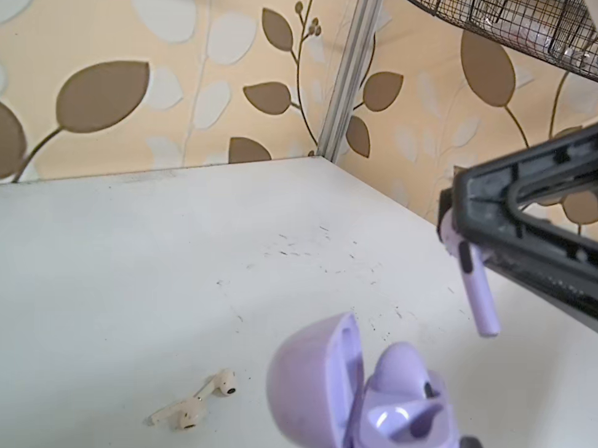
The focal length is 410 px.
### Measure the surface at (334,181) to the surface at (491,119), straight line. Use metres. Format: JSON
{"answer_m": 0.303}

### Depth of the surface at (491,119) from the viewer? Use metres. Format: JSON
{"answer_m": 0.677}

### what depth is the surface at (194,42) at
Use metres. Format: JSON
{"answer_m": 0.605}

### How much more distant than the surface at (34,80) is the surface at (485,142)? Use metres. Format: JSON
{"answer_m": 0.178}

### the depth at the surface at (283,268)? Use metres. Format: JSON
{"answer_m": 0.486}

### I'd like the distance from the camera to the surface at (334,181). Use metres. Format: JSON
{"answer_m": 0.764}

